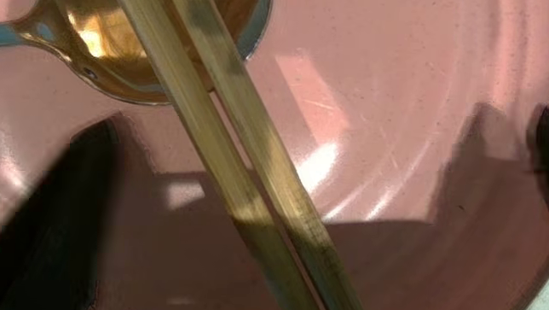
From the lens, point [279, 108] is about 13 centimetres away.
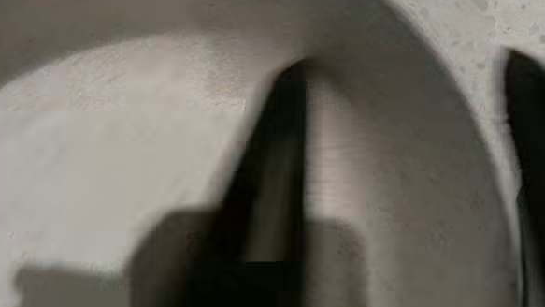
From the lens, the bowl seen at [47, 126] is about 17 centimetres away.
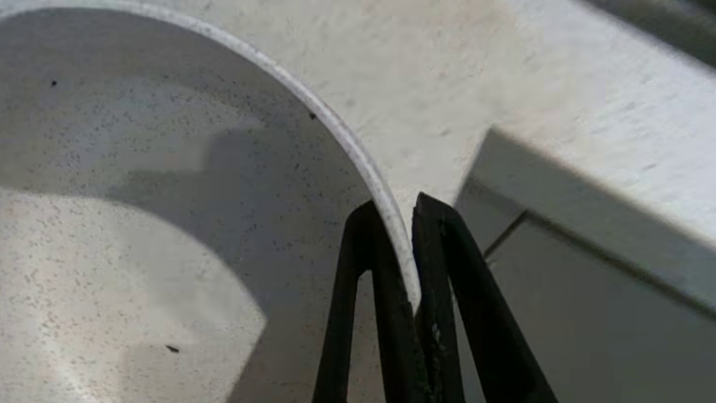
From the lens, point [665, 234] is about 27 centimetres away.
